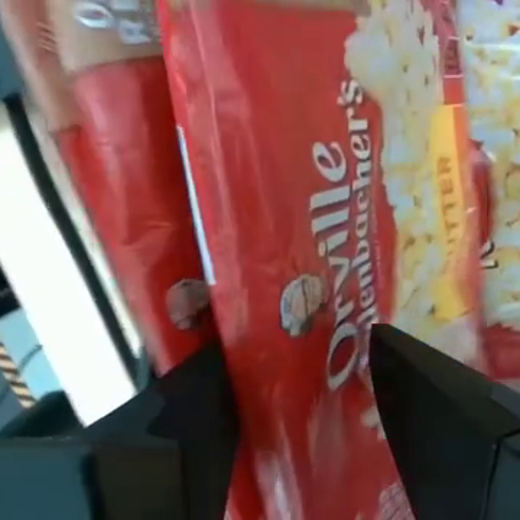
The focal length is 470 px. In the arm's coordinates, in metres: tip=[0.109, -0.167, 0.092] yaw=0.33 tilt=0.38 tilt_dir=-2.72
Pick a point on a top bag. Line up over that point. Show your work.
Top bag: pixel (415, 172)
Going straight down, the gripper lands at: (303, 345)
Offset right in the picture ≈ 0.017 m
Offset up in the picture ≈ 0.033 m
Picture right, in the arm's axes = (cos(yaw), sin(yaw)) = (cos(0.33), sin(0.33)) = (0.946, 0.324)
Picture up, in the arm's axes = (-sin(yaw), cos(yaw)) = (-0.324, 0.946)
Move = offset right × picture right + offset up × picture up = 0.017 × (0.946, 0.324) + 0.033 × (-0.324, 0.946) = (0.005, 0.037) m
New position = tip + move = (0.109, -0.167) + (0.005, 0.037) = (0.114, -0.130) m
Distance to move = √(0.005² + 0.037²) = 0.037 m
Lined up to begin with (within 0.02 m)? 0.037 ≥ 0.02, so no
